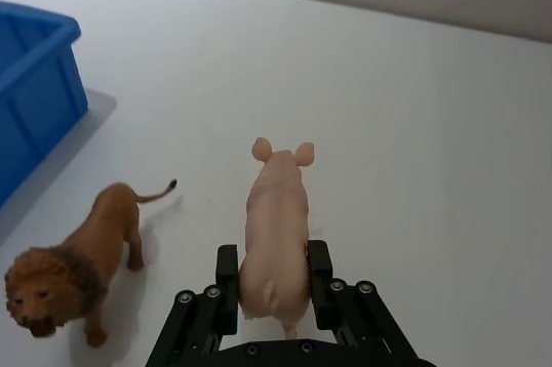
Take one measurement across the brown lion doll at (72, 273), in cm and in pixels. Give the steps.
True size: about 7.8 cm
Endpoints: (40, 337), (118, 183)
Apparent size = sqrt((118 - 40)^2 + (337 - 183)^2) = 173 px
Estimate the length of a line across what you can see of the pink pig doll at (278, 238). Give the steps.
True size: about 2.6 cm
Endpoints: (245, 237), (308, 239)
Apparent size = sqrt((308 - 245)^2 + (239 - 237)^2) = 63 px
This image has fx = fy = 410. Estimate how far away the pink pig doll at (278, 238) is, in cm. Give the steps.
Distance = focal length * true size / apparent size = 410 * 2.6 / 63 = 16.9 cm
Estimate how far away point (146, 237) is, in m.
0.242
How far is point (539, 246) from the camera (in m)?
0.253
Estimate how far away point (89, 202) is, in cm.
25.7
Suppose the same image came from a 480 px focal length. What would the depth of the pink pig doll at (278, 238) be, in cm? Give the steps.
Distance = focal length * true size / apparent size = 480 * 2.6 / 63 = 19.8 cm
